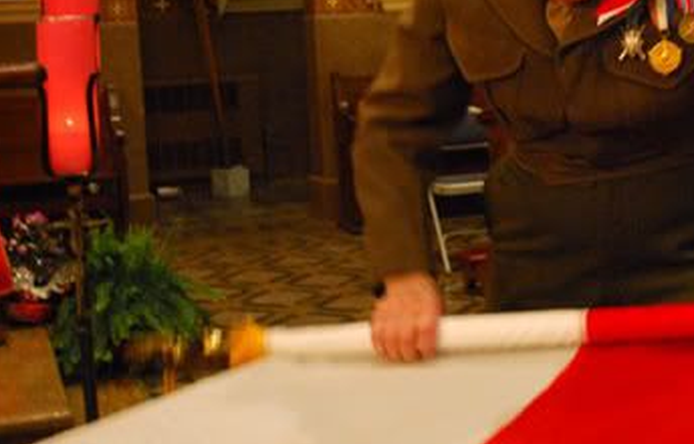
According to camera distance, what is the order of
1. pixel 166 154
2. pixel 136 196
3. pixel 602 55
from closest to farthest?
pixel 602 55 < pixel 136 196 < pixel 166 154

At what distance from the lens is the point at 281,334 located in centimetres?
171

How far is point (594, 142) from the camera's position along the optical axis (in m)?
1.93

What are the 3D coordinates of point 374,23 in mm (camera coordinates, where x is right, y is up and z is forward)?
(178, 1281, 8671)

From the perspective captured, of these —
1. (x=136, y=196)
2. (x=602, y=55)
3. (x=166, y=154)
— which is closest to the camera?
(x=602, y=55)

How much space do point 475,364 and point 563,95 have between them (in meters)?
0.48

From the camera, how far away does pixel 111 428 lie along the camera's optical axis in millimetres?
1461

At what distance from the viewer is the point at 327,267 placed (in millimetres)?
7015

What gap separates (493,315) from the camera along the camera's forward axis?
1679mm

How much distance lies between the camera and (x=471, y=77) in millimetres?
1908

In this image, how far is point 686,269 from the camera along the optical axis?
1930mm

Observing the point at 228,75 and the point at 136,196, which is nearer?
the point at 136,196

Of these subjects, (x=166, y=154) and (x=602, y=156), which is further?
(x=166, y=154)

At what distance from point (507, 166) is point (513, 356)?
1.80 ft

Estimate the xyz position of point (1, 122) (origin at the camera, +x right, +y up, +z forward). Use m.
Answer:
(-1.77, 0.51, 7.09)

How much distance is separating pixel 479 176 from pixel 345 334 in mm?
5182

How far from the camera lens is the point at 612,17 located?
6.01 feet

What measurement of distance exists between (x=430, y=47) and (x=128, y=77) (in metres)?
6.66

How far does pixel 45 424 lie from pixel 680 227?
2162 mm

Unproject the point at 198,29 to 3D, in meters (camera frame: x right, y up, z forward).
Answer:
(-1.23, 1.61, 11.40)

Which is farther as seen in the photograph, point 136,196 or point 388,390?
point 136,196

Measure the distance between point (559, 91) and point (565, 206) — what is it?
18 cm

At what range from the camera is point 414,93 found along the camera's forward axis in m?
1.96
